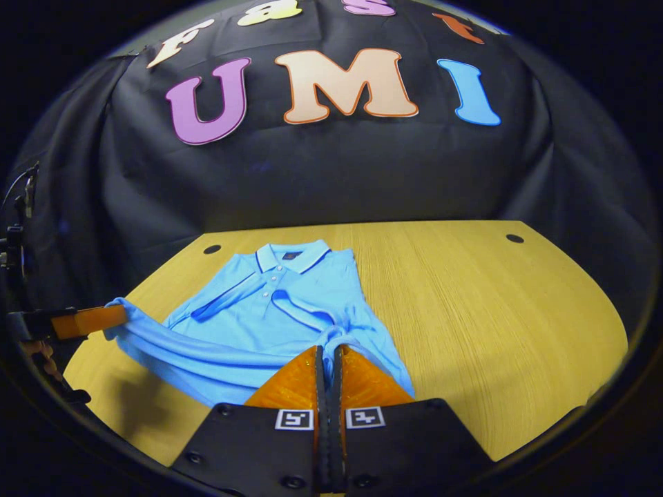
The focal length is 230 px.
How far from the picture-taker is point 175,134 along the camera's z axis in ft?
1.491

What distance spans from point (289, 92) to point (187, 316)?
0.620 m

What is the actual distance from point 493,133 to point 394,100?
1.092 feet

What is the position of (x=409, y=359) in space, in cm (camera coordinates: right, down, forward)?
(9.1, 14.6, 21.5)

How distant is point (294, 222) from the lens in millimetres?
635

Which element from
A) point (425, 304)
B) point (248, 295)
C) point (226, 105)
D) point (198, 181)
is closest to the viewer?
point (425, 304)

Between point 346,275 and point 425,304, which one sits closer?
point 425,304

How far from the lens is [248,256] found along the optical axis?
485 mm

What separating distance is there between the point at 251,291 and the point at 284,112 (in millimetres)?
495

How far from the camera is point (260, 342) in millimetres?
264

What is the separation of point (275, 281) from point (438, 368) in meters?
0.313

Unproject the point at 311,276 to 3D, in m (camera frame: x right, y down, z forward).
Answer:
(-0.037, 0.057, 0.396)

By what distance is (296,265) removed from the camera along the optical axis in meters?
0.433

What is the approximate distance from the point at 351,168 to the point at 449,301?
0.432 metres

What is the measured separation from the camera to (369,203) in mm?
594

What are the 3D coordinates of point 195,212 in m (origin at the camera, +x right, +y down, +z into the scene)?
(-0.438, -0.136, 0.610)

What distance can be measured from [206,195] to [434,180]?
2.217ft

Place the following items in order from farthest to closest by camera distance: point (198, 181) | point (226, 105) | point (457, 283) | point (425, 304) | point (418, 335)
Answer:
1. point (198, 181)
2. point (226, 105)
3. point (457, 283)
4. point (425, 304)
5. point (418, 335)

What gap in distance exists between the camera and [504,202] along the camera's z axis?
560mm

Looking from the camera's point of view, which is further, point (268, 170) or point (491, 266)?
point (268, 170)

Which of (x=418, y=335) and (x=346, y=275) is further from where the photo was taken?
(x=346, y=275)

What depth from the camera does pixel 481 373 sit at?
169 millimetres

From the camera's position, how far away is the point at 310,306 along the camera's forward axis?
309 millimetres
